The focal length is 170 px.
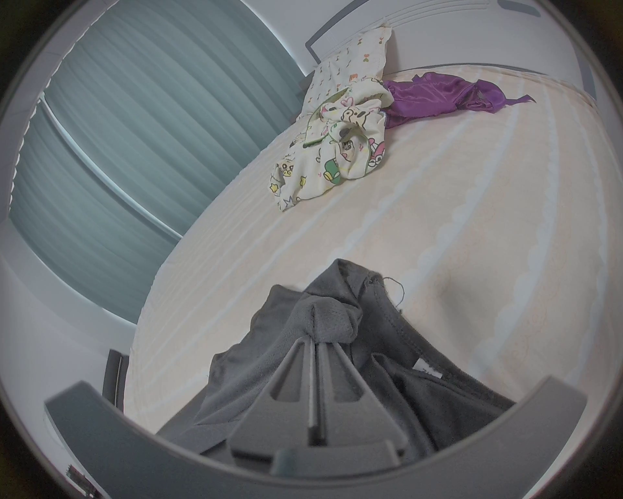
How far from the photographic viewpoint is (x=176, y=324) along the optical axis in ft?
1.078

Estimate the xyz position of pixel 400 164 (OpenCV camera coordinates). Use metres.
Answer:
(0.123, -0.118, 0.203)

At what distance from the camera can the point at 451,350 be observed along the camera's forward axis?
0.080 meters

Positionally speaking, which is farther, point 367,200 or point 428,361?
point 367,200

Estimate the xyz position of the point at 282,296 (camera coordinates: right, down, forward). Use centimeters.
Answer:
(-3.1, 5.0, 17.4)

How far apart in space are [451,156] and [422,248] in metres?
0.146

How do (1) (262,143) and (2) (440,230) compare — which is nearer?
(2) (440,230)

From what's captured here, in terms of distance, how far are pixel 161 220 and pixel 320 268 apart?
1691 mm

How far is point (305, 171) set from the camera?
26.8 centimetres

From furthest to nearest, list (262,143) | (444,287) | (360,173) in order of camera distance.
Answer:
(262,143)
(360,173)
(444,287)

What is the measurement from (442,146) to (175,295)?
0.732 m

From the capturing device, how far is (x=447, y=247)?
11.7 cm

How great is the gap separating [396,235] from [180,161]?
1589 millimetres

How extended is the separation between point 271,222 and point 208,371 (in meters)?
0.268

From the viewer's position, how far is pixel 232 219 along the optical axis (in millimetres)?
472

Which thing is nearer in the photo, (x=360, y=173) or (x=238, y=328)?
(x=238, y=328)

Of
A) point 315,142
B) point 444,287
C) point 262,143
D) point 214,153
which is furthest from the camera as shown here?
point 262,143

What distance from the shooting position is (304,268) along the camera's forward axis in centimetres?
19.5

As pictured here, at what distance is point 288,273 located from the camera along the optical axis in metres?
0.206

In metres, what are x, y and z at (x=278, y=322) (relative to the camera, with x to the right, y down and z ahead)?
(-0.033, 0.072, 0.159)

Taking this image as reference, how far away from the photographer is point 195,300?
0.327 metres

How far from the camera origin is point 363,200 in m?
0.203

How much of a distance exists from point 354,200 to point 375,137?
93 mm
